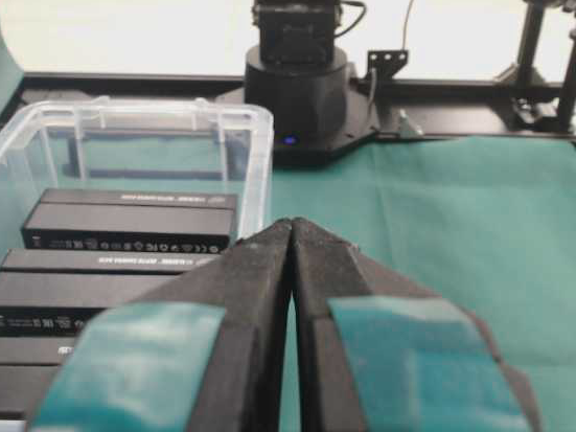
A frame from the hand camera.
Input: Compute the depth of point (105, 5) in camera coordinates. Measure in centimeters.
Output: 290.4 cm.
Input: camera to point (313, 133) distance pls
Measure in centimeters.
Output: 73.3 cm.
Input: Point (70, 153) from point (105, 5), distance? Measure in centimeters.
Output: 263.1 cm.
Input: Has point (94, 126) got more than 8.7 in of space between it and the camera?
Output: Yes.
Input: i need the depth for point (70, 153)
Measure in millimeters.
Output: 506 mm.
